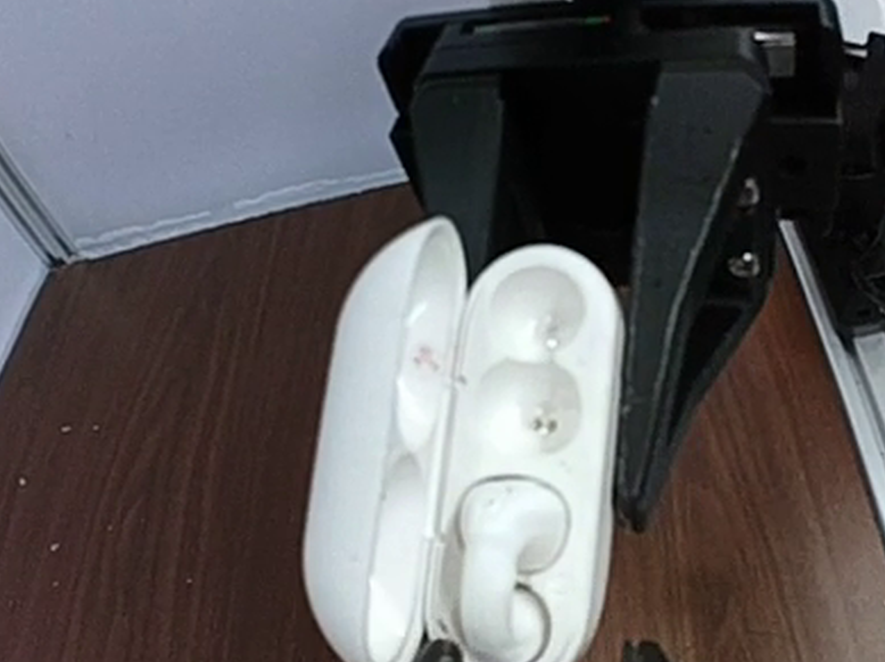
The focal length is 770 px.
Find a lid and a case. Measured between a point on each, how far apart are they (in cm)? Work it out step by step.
Lid: pixel (381, 458), depth ≈ 9.5 cm
Case: pixel (460, 385), depth ≈ 11.0 cm
Gap in the image plane ≈ 1.2 cm
Depth gap = 11.0 - 9.5 = 1.5 cm
Total distance = √(gap in the image plane² + depth gap²) = √(1.2² + 1.5²) = 1.9 cm
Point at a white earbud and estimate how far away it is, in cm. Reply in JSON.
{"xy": [510, 517], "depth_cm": 9.9}
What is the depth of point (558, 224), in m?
0.173
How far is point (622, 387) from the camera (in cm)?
11.6
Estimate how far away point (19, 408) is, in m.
0.571
